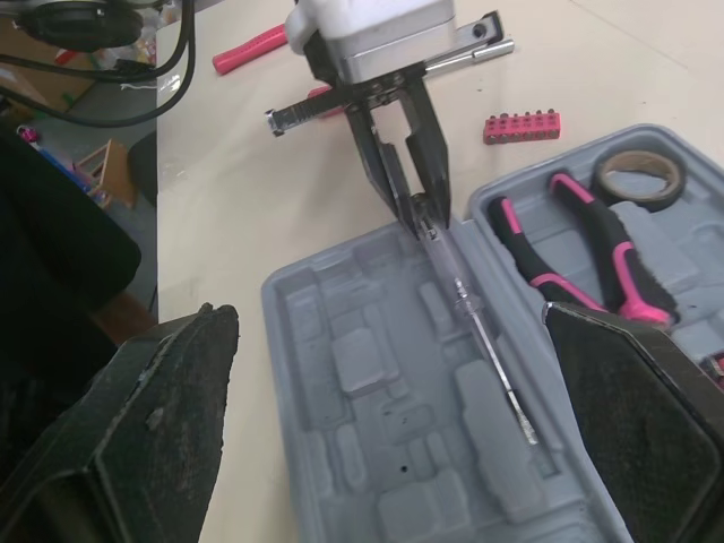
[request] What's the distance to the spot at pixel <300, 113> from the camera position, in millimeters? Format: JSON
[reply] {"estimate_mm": 218}
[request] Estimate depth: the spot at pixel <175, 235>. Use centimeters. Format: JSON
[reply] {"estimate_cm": 35.3}
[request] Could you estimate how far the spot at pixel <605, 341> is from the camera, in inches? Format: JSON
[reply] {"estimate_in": 3.0}
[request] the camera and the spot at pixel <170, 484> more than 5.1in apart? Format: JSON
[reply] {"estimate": false}
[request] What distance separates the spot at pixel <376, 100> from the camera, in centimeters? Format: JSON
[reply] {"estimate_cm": 21.6}
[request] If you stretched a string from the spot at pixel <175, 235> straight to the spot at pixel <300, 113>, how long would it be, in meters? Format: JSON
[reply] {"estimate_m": 0.186}
